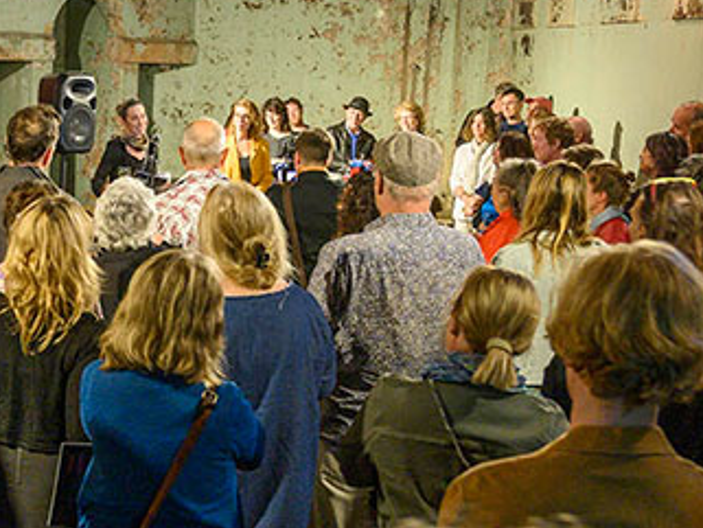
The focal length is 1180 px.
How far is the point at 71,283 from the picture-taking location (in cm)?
299

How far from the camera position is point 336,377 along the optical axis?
11.8 feet

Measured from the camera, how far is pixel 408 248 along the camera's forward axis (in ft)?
12.5

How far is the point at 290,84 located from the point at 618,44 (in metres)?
5.33

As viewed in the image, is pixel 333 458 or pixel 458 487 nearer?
pixel 458 487

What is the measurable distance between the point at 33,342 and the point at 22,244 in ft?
0.85

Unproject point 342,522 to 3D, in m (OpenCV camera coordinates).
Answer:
(-0.03, 0.63, 2.93)

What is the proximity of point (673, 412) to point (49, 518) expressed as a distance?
1.52m

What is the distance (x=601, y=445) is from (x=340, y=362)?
179 cm

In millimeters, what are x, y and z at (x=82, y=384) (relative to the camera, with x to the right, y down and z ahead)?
(-629, 283, 2706)

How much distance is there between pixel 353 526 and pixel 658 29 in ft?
27.0

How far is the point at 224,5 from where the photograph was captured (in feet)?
49.6

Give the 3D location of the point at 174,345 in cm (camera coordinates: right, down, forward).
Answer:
(-39, 18, 259)

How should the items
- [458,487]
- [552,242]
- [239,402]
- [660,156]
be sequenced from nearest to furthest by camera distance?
[458,487], [239,402], [552,242], [660,156]

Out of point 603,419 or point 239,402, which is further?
point 239,402

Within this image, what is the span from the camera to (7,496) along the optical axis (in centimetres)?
305

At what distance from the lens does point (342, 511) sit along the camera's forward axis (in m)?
2.94

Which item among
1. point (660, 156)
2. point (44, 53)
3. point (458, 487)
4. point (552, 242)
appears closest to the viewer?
point (458, 487)

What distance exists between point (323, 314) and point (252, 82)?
1236 centimetres

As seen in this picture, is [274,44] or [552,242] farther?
[274,44]

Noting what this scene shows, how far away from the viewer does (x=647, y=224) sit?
13.6 feet

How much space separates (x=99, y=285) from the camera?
3167 millimetres

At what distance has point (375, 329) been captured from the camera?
3.78m
